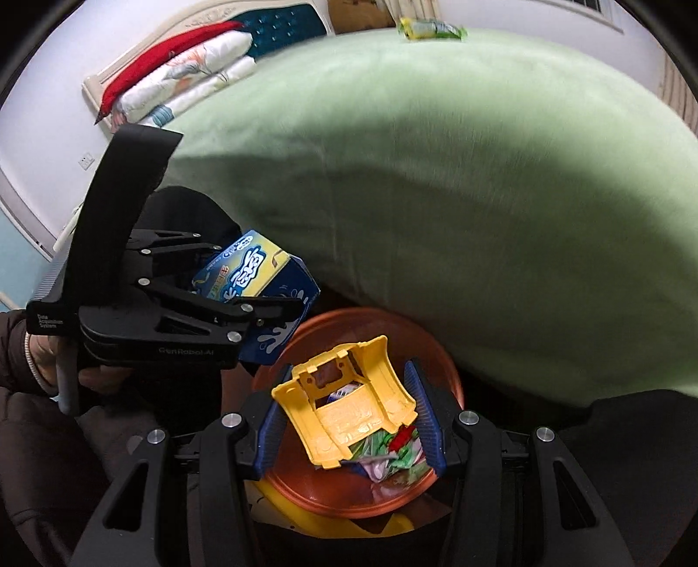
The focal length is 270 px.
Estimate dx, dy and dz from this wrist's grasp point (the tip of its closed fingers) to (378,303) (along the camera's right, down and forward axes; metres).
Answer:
(0.022, -0.036, 0.100)

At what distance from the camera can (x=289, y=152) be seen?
15.2 cm

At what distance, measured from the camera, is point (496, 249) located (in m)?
0.102

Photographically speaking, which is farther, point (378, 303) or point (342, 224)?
point (378, 303)

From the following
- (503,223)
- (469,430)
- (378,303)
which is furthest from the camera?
(378,303)

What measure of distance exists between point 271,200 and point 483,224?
17.2cm

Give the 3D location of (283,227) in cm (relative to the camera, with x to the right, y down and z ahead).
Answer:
(-6.1, -6.8, 23.1)

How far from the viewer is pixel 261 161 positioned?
17.7 centimetres

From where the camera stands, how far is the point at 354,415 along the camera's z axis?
0.324 ft

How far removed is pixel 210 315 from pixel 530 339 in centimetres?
16.4

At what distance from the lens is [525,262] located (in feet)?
0.310

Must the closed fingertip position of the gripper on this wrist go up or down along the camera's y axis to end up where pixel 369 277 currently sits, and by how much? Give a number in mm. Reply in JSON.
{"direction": "up", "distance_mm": 56}

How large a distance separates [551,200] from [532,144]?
21 millimetres

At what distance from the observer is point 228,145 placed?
0.656 ft

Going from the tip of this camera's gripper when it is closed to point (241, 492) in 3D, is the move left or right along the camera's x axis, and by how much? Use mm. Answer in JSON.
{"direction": "left", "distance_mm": 28}

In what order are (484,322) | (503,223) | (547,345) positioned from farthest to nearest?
1. (484,322)
2. (547,345)
3. (503,223)

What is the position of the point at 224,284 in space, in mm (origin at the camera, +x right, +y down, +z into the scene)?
(-77, -11, 150)

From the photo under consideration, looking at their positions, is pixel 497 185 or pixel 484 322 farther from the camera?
pixel 484 322

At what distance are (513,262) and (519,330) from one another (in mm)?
45

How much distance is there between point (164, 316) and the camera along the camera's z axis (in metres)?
0.099

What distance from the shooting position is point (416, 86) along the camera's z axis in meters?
0.089

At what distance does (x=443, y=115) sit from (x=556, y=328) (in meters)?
0.108

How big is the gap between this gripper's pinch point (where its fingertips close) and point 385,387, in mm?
29

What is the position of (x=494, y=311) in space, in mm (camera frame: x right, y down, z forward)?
(76, 5, 129)

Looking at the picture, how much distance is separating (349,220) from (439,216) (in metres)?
0.067

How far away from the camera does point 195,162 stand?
0.877ft

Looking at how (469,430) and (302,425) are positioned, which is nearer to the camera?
(469,430)
